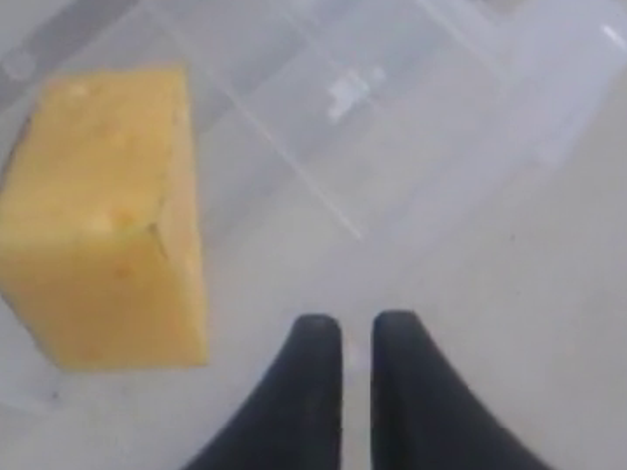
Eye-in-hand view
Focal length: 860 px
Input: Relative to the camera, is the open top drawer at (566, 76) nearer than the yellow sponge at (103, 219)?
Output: nope
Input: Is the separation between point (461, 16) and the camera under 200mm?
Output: nope
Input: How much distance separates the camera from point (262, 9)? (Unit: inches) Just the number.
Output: 11.3
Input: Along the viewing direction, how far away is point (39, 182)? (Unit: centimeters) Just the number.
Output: 15.6
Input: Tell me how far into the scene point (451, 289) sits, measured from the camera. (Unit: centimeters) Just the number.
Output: 34.1
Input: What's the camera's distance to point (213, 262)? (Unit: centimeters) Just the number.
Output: 36.6
